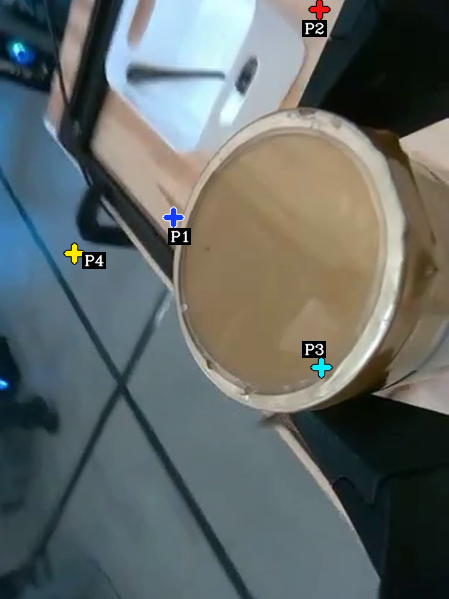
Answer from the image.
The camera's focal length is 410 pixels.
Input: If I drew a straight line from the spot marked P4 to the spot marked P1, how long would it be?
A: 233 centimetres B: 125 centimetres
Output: A
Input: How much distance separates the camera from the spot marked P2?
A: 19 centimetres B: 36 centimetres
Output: B
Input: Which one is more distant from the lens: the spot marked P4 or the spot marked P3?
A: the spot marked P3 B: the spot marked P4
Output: B
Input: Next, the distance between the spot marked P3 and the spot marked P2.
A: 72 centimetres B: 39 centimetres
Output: B
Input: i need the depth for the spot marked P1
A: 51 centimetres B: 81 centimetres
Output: A
